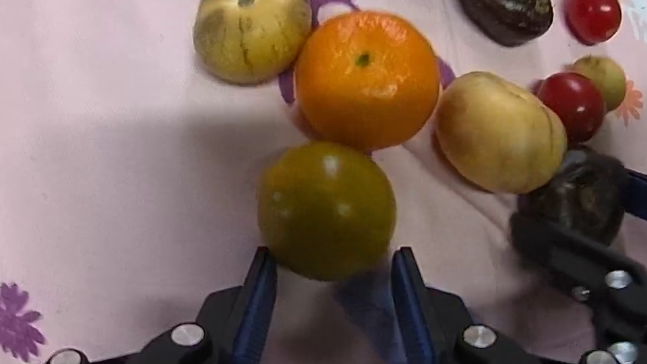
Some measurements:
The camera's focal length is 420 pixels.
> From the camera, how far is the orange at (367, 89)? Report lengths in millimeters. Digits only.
113
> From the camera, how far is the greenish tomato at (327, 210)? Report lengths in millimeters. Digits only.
103
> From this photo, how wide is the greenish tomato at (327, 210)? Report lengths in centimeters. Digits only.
3.8
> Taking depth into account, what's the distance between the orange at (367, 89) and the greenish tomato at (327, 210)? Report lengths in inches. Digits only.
1.4
